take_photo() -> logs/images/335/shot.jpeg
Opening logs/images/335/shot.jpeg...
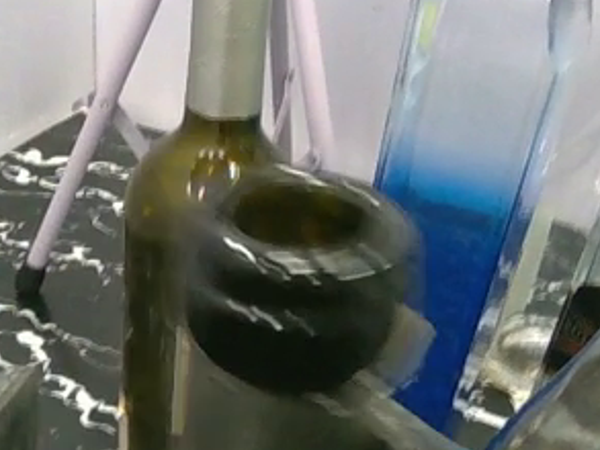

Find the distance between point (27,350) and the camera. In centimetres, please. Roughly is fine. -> Roughly 50 centimetres.
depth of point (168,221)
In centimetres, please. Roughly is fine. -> Roughly 30 centimetres.
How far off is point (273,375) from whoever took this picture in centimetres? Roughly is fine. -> Roughly 9 centimetres.
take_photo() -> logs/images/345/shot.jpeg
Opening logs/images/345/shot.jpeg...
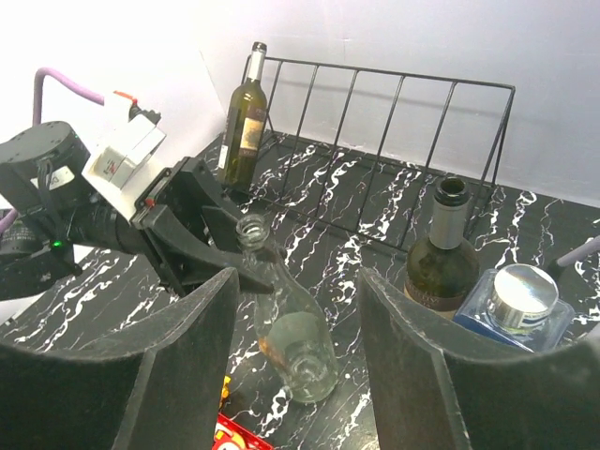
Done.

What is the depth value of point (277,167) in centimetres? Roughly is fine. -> Roughly 84 centimetres.
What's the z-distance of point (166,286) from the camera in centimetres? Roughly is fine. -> Roughly 33 centimetres.
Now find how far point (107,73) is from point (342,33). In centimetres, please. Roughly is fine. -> Roughly 48 centimetres.
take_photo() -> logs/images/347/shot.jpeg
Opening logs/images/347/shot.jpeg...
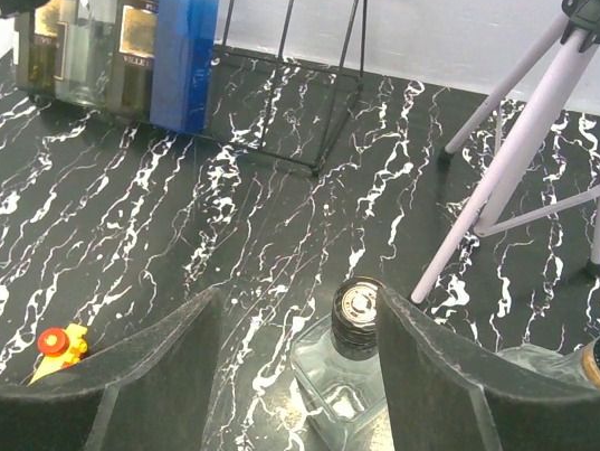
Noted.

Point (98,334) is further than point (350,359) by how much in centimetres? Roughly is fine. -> Roughly 26 centimetres.
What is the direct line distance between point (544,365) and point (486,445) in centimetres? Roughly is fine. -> Roughly 26 centimetres.
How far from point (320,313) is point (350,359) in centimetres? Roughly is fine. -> Roughly 26 centimetres.
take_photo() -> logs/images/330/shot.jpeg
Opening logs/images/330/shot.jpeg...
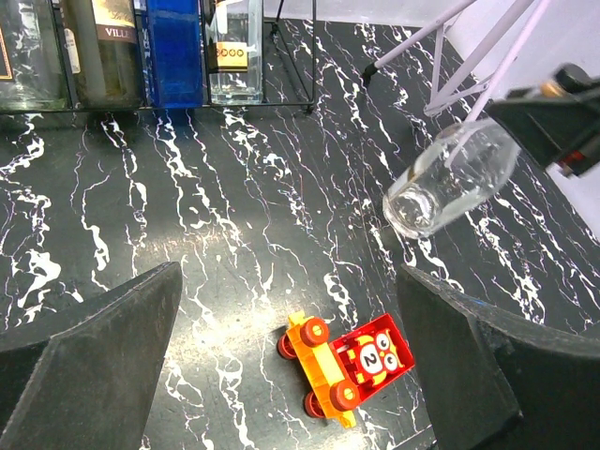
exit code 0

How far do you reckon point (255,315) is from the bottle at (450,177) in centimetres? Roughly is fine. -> Roughly 27 centimetres.
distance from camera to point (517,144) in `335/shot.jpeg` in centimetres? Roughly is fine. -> Roughly 32 centimetres.
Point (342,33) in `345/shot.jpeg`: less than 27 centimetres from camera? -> No.
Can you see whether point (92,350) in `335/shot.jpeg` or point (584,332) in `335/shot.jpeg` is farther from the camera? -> Point (92,350) in `335/shot.jpeg`.
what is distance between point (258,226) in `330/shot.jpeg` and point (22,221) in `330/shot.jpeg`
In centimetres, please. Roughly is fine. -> Roughly 25 centimetres.
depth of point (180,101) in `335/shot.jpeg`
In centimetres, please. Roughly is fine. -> Roughly 85 centimetres.
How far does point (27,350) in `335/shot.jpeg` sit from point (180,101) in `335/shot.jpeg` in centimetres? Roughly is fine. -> Roughly 41 centimetres.
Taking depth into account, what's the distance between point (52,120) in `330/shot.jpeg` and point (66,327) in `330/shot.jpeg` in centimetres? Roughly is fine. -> Roughly 46 centimetres.
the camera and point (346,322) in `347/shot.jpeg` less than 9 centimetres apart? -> No.
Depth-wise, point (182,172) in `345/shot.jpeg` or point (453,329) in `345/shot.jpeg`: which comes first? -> Point (453,329) in `345/shot.jpeg`.
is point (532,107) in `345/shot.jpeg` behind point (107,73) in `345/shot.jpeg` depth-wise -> No.
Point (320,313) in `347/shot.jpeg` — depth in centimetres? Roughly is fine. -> Roughly 50 centimetres.
